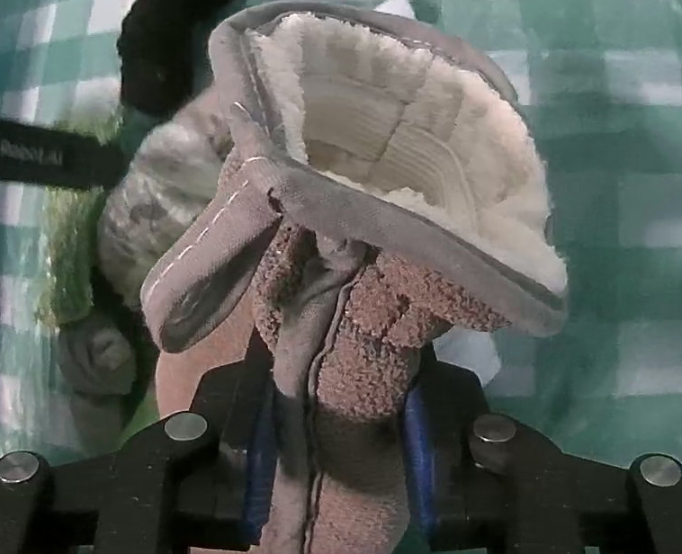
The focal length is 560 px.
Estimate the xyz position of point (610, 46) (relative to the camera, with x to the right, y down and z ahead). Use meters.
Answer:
(0.118, -0.096, 0.205)

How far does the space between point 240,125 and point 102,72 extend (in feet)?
0.81

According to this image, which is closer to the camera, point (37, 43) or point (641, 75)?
point (641, 75)

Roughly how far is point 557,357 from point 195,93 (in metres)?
0.21

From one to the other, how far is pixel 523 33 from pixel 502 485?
203mm

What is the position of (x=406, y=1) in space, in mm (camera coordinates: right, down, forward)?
(29, -121, 223)

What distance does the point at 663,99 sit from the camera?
0.20 metres

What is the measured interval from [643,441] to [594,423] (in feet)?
0.08

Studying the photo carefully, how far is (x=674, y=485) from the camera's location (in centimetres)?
6.7

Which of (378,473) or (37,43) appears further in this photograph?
(37,43)

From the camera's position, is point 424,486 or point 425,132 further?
point 425,132

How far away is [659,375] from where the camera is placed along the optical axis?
0.640ft

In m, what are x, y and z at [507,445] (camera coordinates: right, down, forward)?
(0.025, 0.027, 0.080)

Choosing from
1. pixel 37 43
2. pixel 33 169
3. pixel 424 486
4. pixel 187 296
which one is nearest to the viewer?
pixel 424 486

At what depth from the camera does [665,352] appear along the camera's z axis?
19.5 centimetres

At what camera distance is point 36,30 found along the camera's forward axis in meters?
0.30

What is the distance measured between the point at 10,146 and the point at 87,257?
0.08 meters

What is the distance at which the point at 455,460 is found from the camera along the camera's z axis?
0.08m

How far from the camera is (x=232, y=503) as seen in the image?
74mm

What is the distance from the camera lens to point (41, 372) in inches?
10.92

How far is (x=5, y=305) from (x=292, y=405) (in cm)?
26.3

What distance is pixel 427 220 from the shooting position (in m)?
0.08

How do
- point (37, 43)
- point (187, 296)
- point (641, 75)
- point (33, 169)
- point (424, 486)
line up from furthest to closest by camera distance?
1. point (37, 43)
2. point (641, 75)
3. point (33, 169)
4. point (187, 296)
5. point (424, 486)
